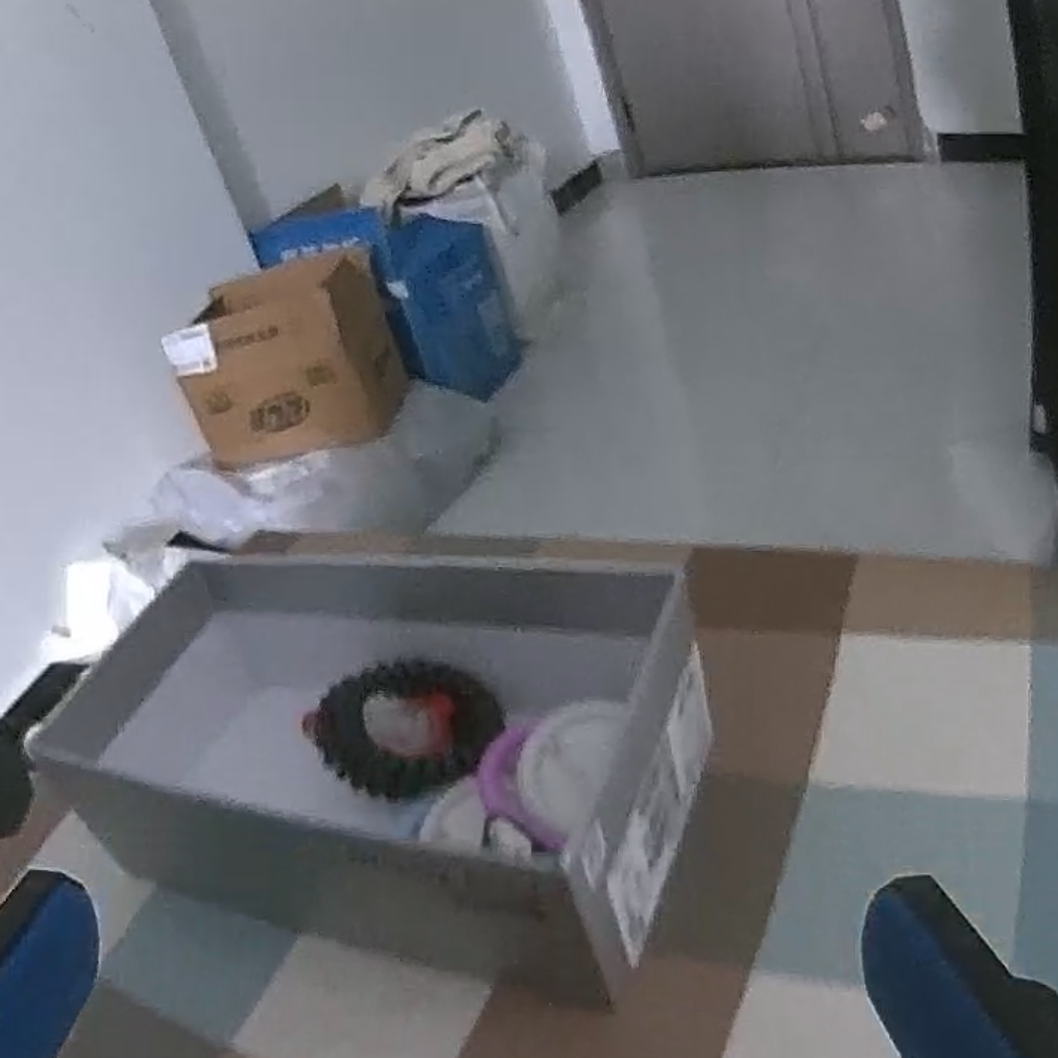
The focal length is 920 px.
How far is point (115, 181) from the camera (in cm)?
109.0
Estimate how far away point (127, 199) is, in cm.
110.9
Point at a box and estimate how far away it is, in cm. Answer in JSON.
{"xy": [181, 751], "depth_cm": 31.1}
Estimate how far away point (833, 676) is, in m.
0.27
